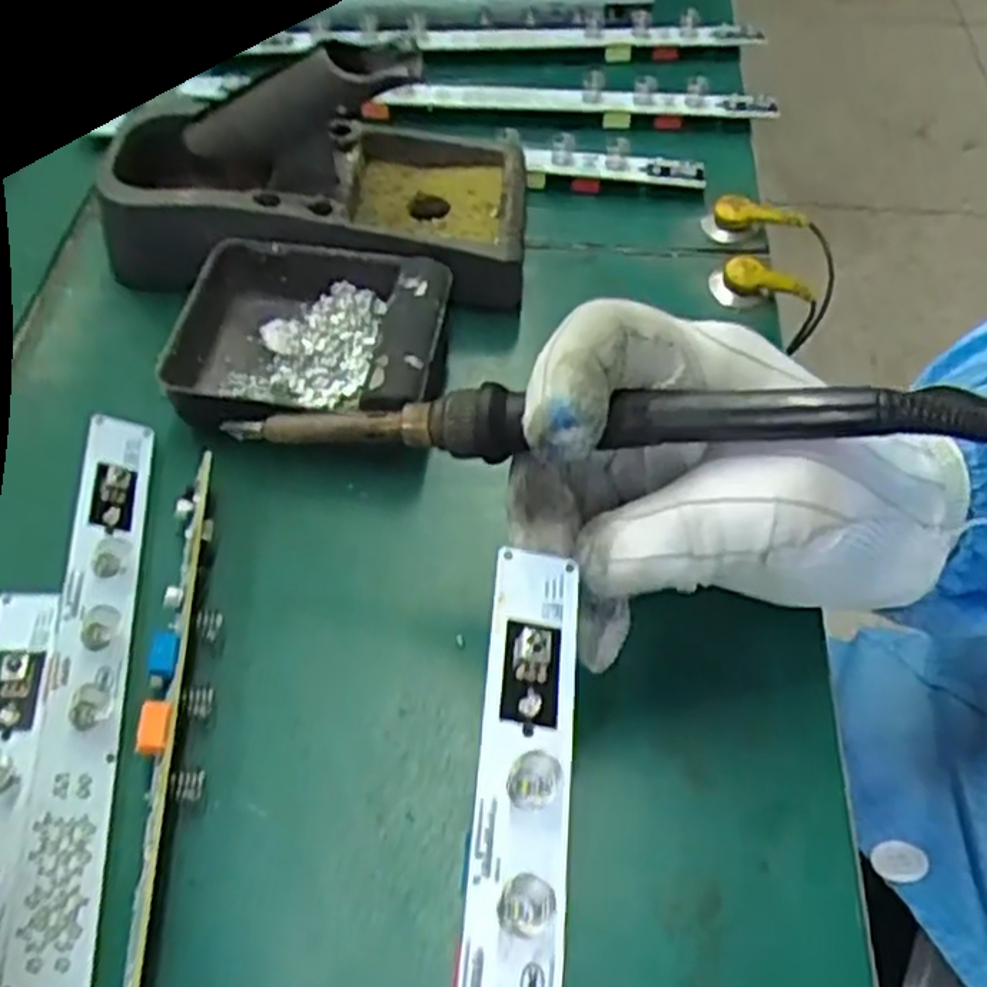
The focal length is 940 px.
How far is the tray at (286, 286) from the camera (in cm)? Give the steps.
Opposite edges: (159, 357), (446, 355)
True size ≈ 10.6 cm
Apparent size = √((446 - 159)² + (357 - 355)²) = 287 px
Depth = focal length × true size / apparent size = 940 × 10.6 / 287 = 34.7 cm
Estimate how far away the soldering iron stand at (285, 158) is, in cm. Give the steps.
Opposite edges: (100, 168), (524, 193)
True size ≈ 17.0 cm
Apparent size = √((524 - 100)² + (193 - 168)²) = 425 px
Depth = focal length × true size / apparent size = 940 × 17.0 / 425 = 37.6 cm
